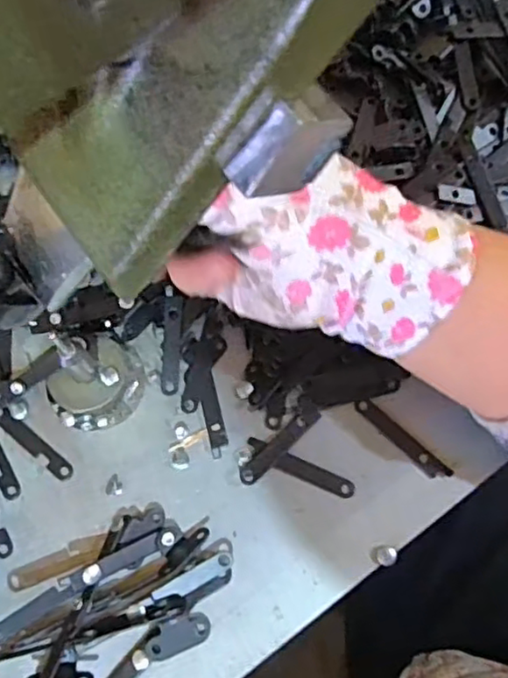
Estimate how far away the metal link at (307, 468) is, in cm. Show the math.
Endpoints: (248, 445), (354, 493)
Actual size ≈ 5.5 cm
Size in the image = √((354 - 248)² + (493 - 445)²) = 116 px
Focal length ≈ 650 px
Depth = focal length · actual size / size in the image = 650 · 5.5 / 116 = 30.8 cm
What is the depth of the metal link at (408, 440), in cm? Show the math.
Endpoints: (357, 402), (444, 476)
Actual size ≈ 5.5 cm
Size in the image = √((444 - 357)² + (476 - 402)²) = 114 px
Depth = focal length · actual size / size in the image = 650 · 5.5 / 114 = 31.4 cm
